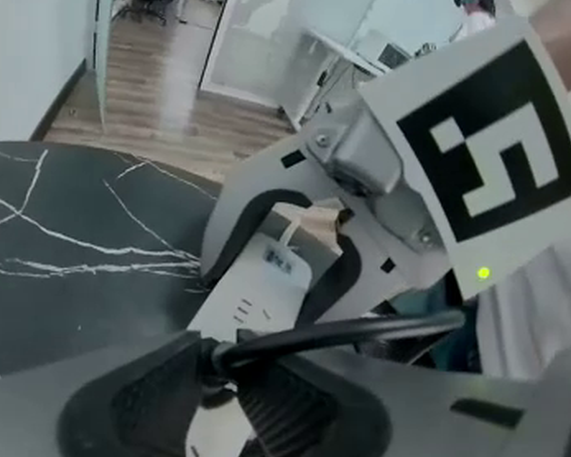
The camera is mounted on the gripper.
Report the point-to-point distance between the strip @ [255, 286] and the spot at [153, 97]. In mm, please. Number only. 1741
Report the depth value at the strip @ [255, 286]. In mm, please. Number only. 154
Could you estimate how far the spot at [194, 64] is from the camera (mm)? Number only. 1953
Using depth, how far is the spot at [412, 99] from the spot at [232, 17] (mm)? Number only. 1948
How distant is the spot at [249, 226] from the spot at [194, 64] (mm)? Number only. 2502
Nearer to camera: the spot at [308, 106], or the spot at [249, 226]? spot at [249, 226]
